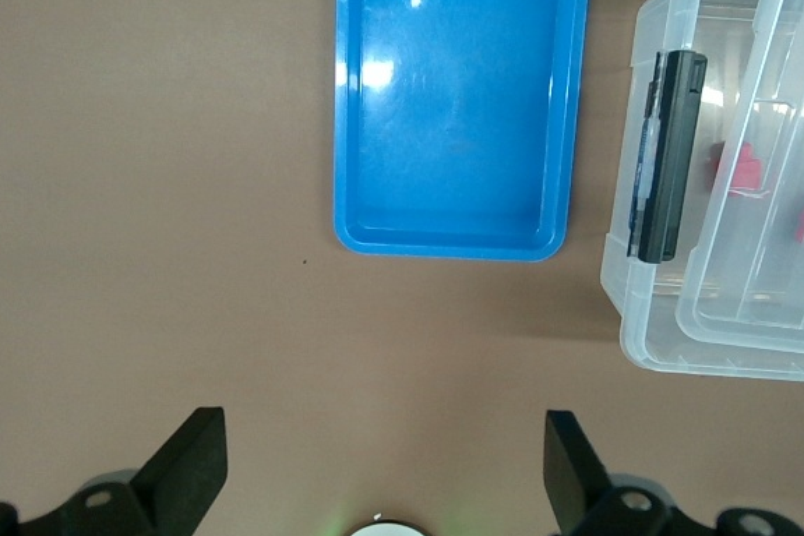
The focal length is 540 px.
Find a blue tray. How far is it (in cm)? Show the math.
Location: (459, 36)
Opposite edges: (335, 97), (575, 106)
Size in pixels = √((575 - 335)² + (106 - 97)²) = 240 px
Physical size ≈ 26.2 cm
Distance = focal length × physical size / size in pixels = 540 × 26.2 / 240 = 59.0 cm
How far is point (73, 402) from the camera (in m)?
0.706
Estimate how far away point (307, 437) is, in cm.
70.9
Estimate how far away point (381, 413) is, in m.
0.699
